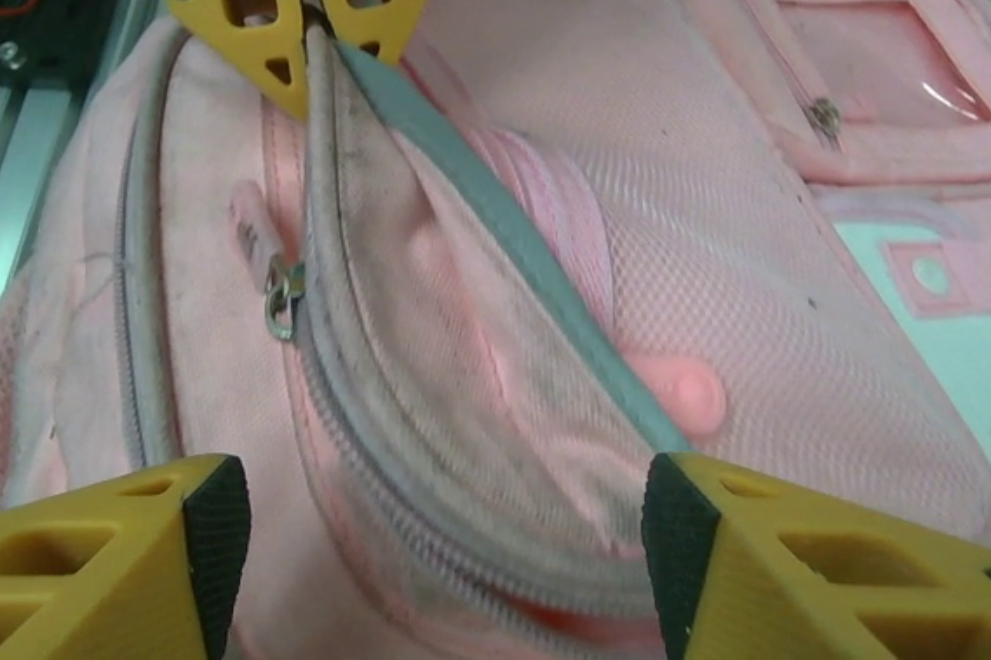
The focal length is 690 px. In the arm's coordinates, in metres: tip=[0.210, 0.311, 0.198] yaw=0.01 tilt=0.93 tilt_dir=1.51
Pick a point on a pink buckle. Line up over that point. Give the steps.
Pink buckle: pixel (951, 277)
Where the gripper would land: (399, 541)
Error right in the image ≈ 0.176 m
Error up in the image ≈ 0.078 m
Image right, in the arm's axes = (cos(yaw), sin(yaw)) = (cos(0.01), sin(0.01)) = (1.000, 0.010)
Image up, in the arm's axes = (-sin(yaw), cos(yaw)) = (-0.010, 1.000)
Move = error right · image right + error up · image up = 0.176 · (1.000, 0.010) + 0.078 · (-0.010, 1.000) = (0.175, 0.080) m
Target = tip + move = (0.210, 0.311) + (0.175, 0.080) = (0.385, 0.391) m
Distance to move = √(0.175² + 0.080²) = 0.192 m
Lined up already (within 0.02 m)? 0.192 ≥ 0.02, so no
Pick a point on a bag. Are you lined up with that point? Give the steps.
Bag: pixel (521, 277)
Where the gripper would land: (399, 541)
Error right in the image ≈ 0.013 m
Error up in the image ≈ 0.036 m
Image right, in the arm's axes = (cos(yaw), sin(yaw)) = (cos(0.01), sin(0.01)) = (1.000, 0.010)
Image up, in the arm's axes = (-sin(yaw), cos(yaw)) = (-0.010, 1.000)
Move = error right · image right + error up · image up = 0.013 · (1.000, 0.010) + 0.036 · (-0.010, 1.000) = (0.013, 0.036) m
Target = tip + move = (0.210, 0.311) + (0.013, 0.036) = (0.223, 0.347) m
Distance to move = √(0.013² + 0.036²) = 0.038 m
Lined up (within 0.02 m)? 0.038 ≥ 0.02, so no
